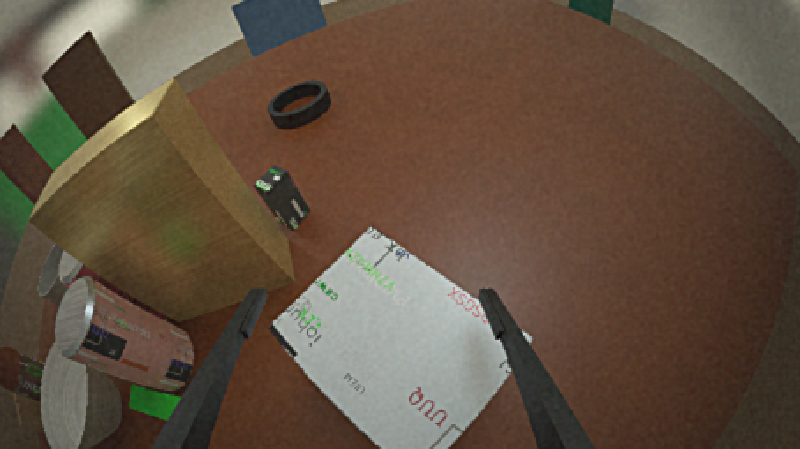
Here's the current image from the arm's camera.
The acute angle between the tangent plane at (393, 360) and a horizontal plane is 0 degrees.
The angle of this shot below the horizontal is 55 degrees.
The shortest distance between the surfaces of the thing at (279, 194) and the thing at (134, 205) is 10 millimeters.
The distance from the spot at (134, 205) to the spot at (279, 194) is 130 millimeters.
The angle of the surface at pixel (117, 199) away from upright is 0 degrees.
